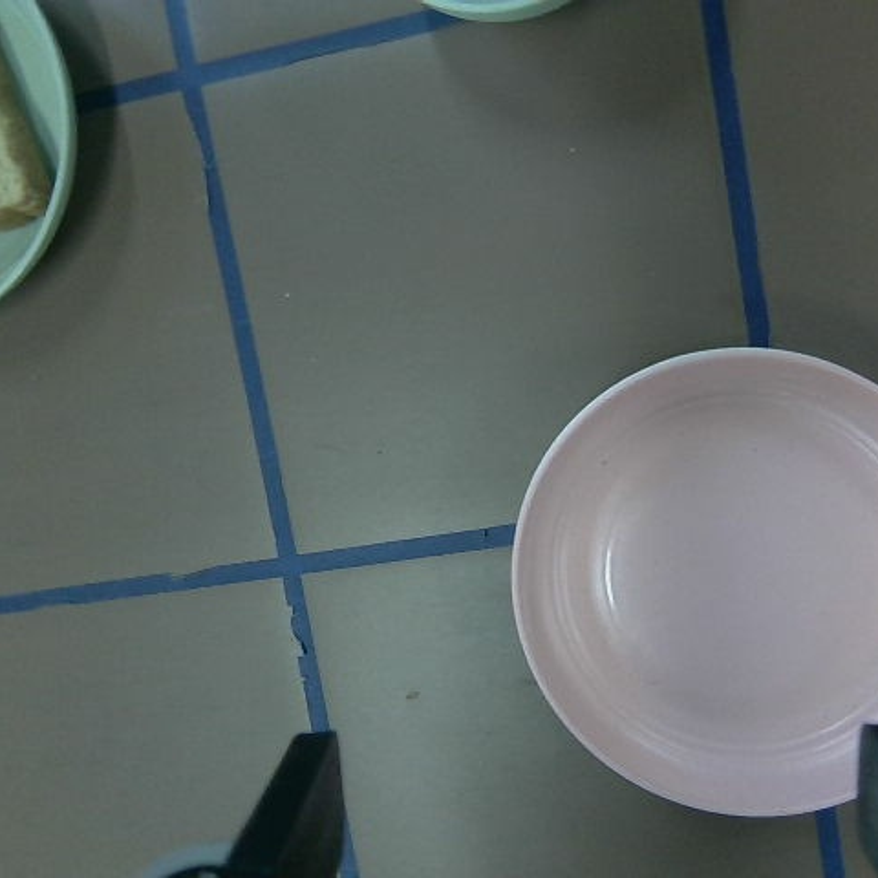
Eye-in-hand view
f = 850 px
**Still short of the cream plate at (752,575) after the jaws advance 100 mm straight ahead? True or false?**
true

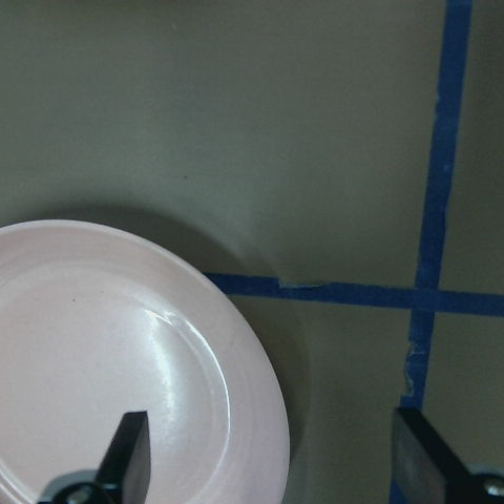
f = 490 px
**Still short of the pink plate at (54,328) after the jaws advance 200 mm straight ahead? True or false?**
false

